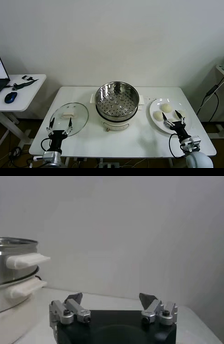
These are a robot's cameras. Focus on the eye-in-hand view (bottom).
Report the depth value at point [124, 266].
24.0 in
Report the depth value at point [124, 210].
22.7 in
Report the depth value at point [195, 284].
23.3 in
Report the depth value at point [14, 217].
24.8 in
Report the depth value at point [50, 197].
23.7 in
